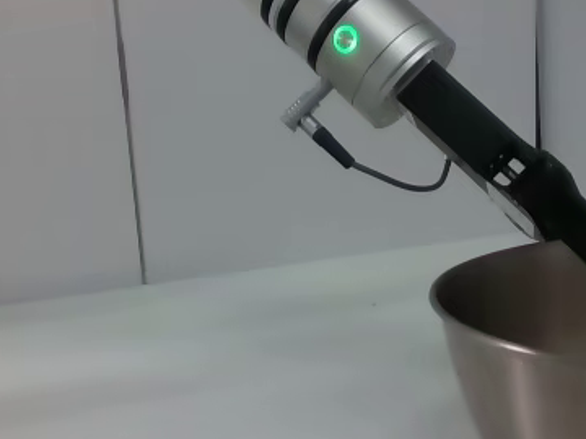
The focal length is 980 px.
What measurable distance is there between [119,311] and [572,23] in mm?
514

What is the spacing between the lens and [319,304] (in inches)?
32.82

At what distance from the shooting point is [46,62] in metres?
0.839

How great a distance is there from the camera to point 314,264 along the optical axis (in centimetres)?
96.3

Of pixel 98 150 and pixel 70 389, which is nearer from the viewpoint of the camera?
pixel 70 389

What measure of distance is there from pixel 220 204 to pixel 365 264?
0.157 metres

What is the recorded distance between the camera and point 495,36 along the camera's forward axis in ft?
3.227

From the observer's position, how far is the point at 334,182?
0.945 meters

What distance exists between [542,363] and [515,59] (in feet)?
2.099

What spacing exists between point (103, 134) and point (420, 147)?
0.310m

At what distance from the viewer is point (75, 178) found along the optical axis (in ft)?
2.829

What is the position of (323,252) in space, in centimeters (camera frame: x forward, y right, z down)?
(95.2, 2.9, 3.2)

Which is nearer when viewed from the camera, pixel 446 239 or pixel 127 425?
pixel 127 425

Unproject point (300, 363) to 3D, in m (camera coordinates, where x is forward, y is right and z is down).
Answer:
(0.701, 0.005, 0.103)

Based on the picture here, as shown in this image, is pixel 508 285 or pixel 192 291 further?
pixel 192 291

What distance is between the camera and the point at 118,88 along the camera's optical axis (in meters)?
0.862

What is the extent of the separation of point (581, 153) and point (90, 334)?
1.681 feet

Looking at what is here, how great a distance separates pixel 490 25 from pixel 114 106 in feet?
1.249

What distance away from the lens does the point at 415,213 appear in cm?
98.0

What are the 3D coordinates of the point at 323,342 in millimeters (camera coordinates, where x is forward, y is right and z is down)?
(741, 23, 93)

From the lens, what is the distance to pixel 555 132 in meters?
1.009
